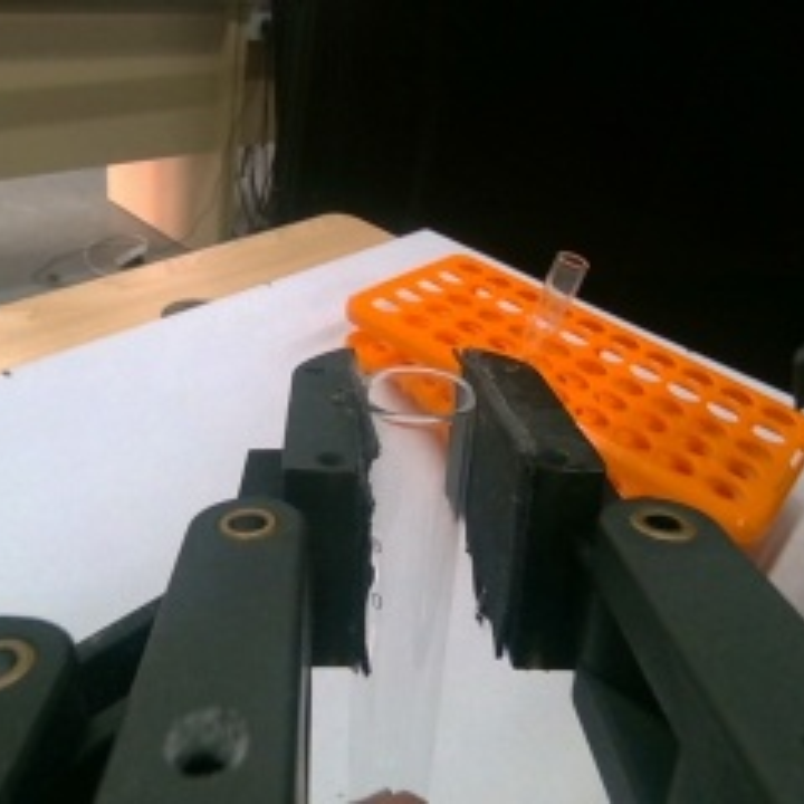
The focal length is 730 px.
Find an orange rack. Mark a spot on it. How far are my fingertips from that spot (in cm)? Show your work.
Where the fingertips would meet: at (400, 443), depth ≈ 11.2 cm
Orange rack: at (701, 443), depth ≈ 35.4 cm
Forward = object depth - fingertip depth = 35.4 - 11.2 = 24.2 cm
Right of the fingertips ≈ 17.1 cm
Down from the fingertips ≈ 1.5 cm
Straight-line distance = √(forward² + right² + down²) = √(24.2² + 17.1² + 1.5²) = 29.7 cm
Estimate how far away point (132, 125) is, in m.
1.708
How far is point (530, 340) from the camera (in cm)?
41.3
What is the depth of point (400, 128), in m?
1.431
